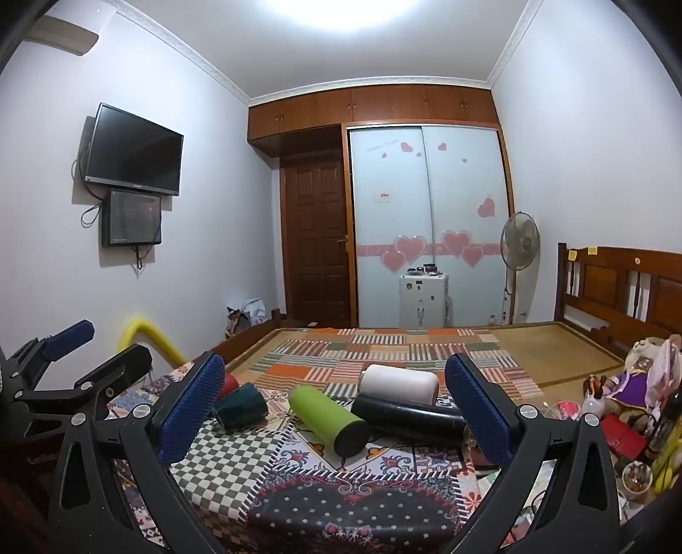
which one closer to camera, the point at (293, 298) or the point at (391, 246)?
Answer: The point at (391, 246)
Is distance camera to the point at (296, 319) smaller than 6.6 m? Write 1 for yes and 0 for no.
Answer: 1
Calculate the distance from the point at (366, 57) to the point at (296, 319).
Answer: Approx. 2.94 m
